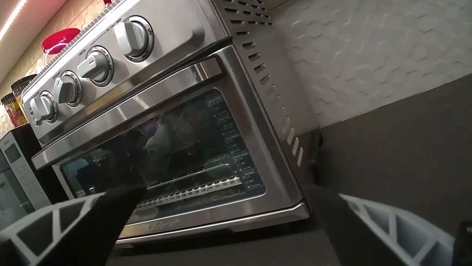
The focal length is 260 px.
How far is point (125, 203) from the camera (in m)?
0.100
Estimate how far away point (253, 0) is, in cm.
44.4
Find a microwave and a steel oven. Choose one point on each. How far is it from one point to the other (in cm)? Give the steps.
Microwave: at (7, 190), depth ≈ 53.0 cm
Steel oven: at (217, 134), depth ≈ 29.8 cm
Gap in the image plane ≈ 50.2 cm
Depth gap = 53.0 − 29.8 = 23.2 cm
Total distance = √(gap in the image plane² + depth gap²) = √(50.2² + 23.2²) = 55.3 cm
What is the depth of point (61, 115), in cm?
38.1
